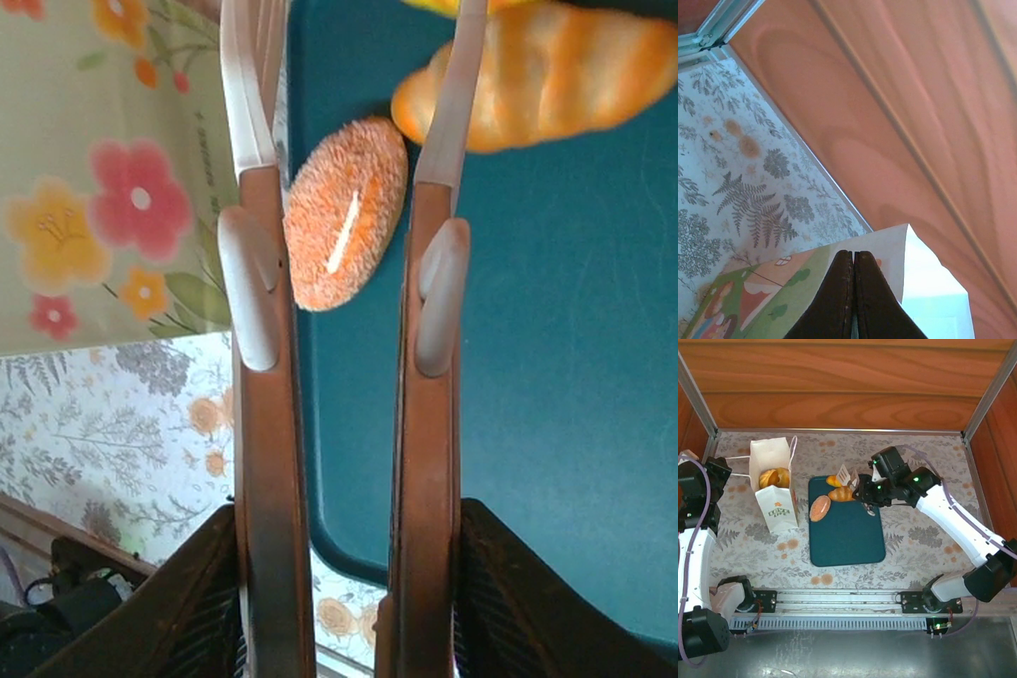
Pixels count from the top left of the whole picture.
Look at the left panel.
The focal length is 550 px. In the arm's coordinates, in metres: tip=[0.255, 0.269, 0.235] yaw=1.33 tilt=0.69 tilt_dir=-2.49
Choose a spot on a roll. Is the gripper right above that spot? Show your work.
Roll: at (343, 212)
Where the gripper would land: (350, 527)
Error right in the picture ≈ -0.104 m
Error up in the picture ≈ 0.088 m
Picture right, in the arm's axes = (cos(yaw), sin(yaw)) = (cos(1.33), sin(1.33)) = (0.238, 0.971)
Picture up, in the arm's axes = (-sin(yaw), cos(yaw)) = (-0.971, 0.238)
Move = error right · picture right + error up · picture up = -0.104 · (0.238, 0.971) + 0.088 · (-0.971, 0.238) = (-0.110, -0.080) m
Target = tip + move = (0.255, 0.269) + (-0.110, -0.080) = (0.145, 0.189) m
Length of the move = √((-0.110)² + (-0.080)²) = 0.136 m
Lined up (within 0.02 m)? 0.136 ≥ 0.02, so no
